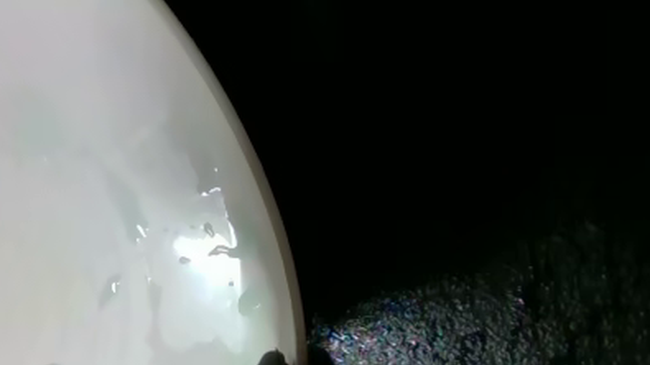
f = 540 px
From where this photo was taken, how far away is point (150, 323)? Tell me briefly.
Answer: 11.2 centimeters, roughly.
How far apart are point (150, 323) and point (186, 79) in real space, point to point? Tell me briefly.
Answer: Around 5.3 centimeters, point to point.
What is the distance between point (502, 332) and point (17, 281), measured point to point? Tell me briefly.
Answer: Close to 10.3 centimeters.
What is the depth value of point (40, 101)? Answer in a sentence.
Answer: Point (40, 101) sits about 10.2 centimeters away.
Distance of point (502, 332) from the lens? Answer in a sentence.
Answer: Point (502, 332) sits about 9.9 centimeters away.
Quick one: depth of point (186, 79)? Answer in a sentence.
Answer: Its depth is about 9.7 centimeters.
